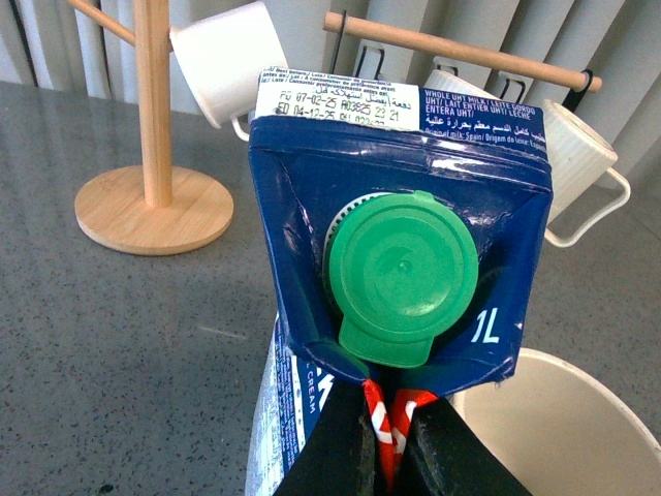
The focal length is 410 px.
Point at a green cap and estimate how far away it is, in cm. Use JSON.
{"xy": [402, 273], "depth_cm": 7.8}
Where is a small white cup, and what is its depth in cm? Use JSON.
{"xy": [222, 62], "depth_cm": 26.9}
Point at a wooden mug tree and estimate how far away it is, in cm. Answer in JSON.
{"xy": [156, 197], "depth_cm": 34.5}
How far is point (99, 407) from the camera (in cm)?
22.0
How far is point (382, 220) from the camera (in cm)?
7.8
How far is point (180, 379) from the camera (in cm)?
24.4
